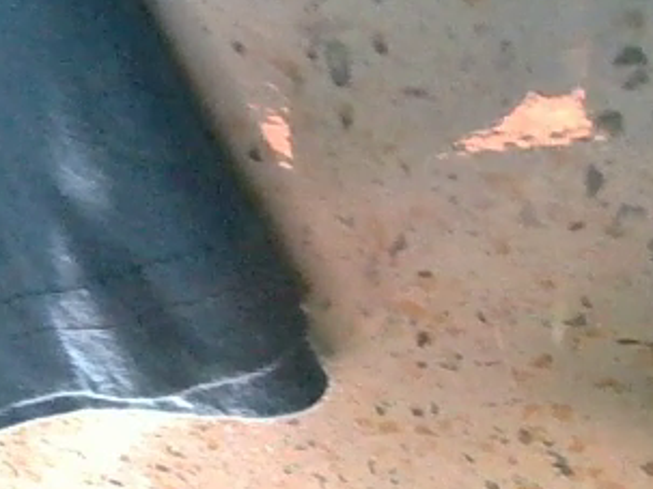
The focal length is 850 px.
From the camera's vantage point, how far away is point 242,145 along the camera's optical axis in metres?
0.100

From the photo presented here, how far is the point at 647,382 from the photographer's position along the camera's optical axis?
99 mm

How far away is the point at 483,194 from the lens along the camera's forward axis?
0.092 meters

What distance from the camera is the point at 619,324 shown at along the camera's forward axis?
0.095 meters

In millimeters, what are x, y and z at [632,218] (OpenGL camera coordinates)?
(30, 3, -87)

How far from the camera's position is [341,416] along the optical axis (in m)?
0.123

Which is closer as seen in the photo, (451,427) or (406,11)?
(406,11)

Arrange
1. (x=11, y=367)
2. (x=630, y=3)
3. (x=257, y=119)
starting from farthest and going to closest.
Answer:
(x=11, y=367) → (x=257, y=119) → (x=630, y=3)

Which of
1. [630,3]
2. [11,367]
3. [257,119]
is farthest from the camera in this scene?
[11,367]

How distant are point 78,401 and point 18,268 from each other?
2.5 cm

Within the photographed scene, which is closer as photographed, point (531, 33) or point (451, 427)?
point (531, 33)

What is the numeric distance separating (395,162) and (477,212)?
1.0cm

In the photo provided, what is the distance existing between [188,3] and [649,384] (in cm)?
6.7

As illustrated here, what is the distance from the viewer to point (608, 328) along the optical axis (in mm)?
96

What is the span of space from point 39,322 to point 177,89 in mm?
49

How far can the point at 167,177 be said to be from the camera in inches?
3.99

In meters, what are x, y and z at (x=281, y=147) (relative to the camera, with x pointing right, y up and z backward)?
(-0.005, 0.011, -0.098)

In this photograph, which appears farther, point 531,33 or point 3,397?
point 3,397

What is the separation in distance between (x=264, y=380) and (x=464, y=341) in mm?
26

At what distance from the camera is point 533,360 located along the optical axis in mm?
103

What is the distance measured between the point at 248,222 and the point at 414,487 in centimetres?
4.9

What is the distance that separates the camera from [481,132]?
8.7cm

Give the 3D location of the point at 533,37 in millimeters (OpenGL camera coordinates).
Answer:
(19, 19, -80)
